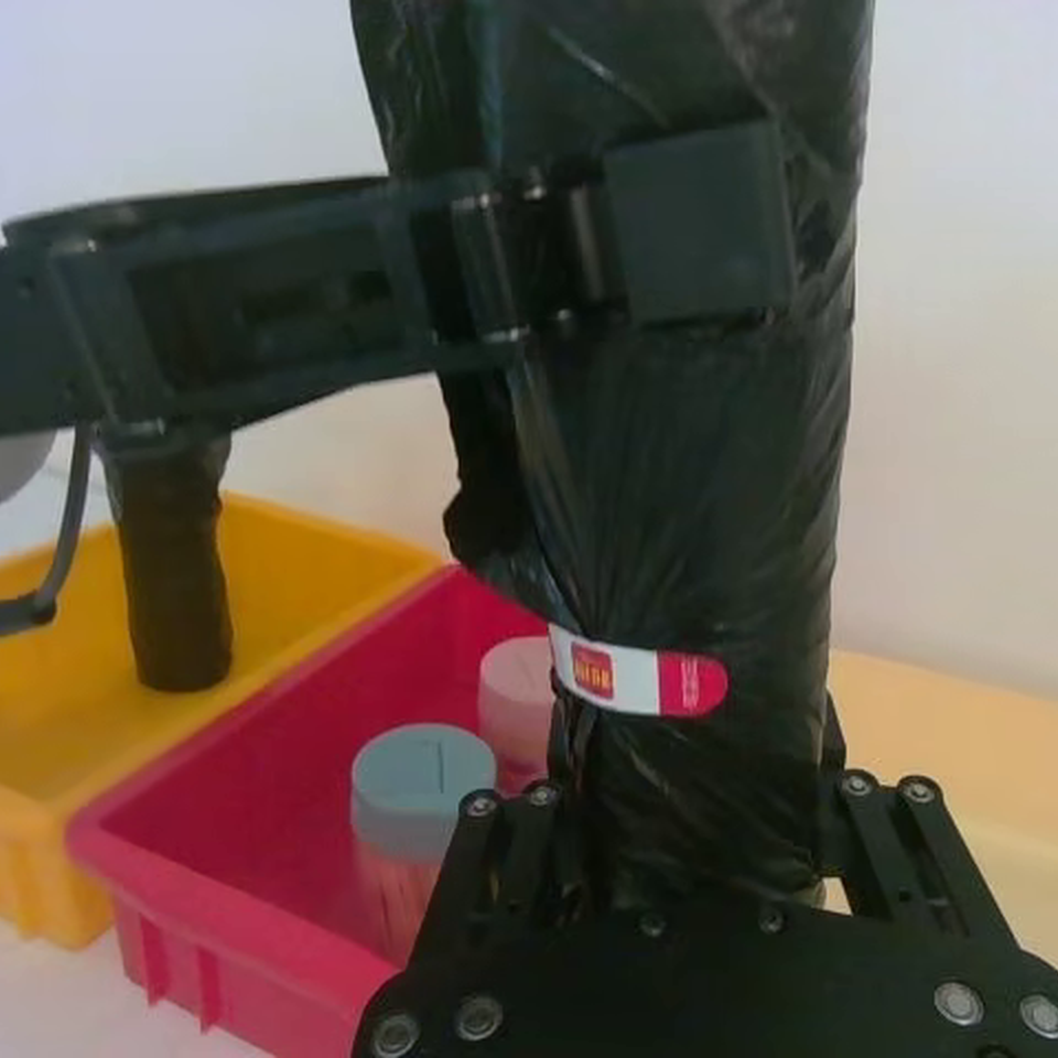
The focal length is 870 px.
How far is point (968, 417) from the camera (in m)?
0.444
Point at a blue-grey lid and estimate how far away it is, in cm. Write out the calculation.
Pixel: (415, 772)
Endpoints: (372, 845), (455, 728)
Span in pixels = √((455 − 372)² + (845 − 728)²) = 143 px
Real span ≈ 5.0 cm
Distance from the camera = focal length × real span / span in pixels = 870 × 5.0 / 143 = 30.4 cm
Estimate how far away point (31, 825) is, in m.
0.282
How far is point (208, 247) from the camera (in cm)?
8.9
